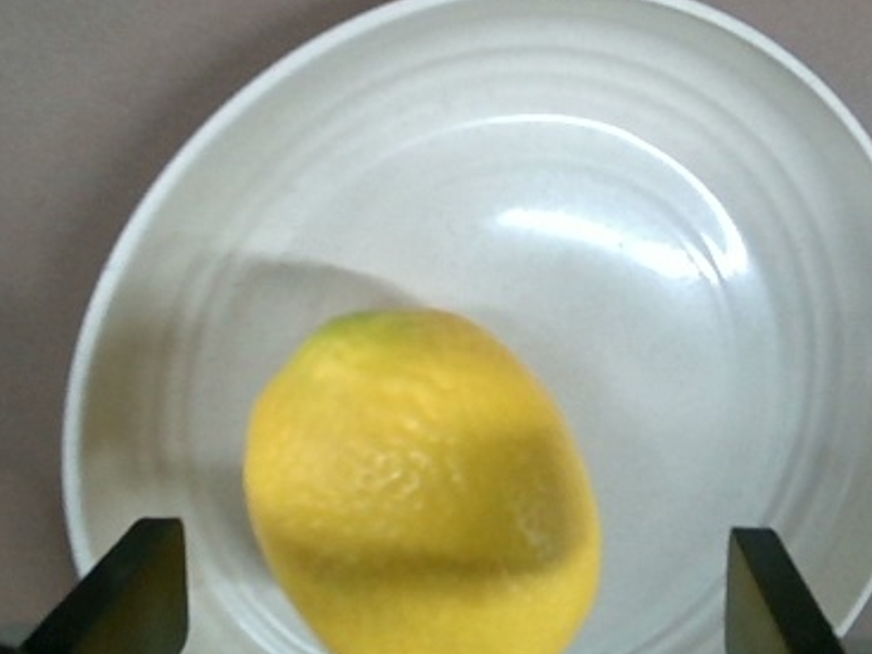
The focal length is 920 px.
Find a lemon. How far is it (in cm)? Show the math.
Pixel: (416, 479)
Opposite edges: (276, 579), (570, 432)
Apparent span = sqrt((570 - 276)^2 + (579 - 432)^2) = 329 px
Actual span: about 6.0 cm
Distance from the camera = focal length * actual span / apparent span = 920 * 6.0 / 329 = 16.8 cm
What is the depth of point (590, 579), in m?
0.173
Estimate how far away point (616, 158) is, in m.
0.213
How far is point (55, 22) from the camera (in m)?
0.182
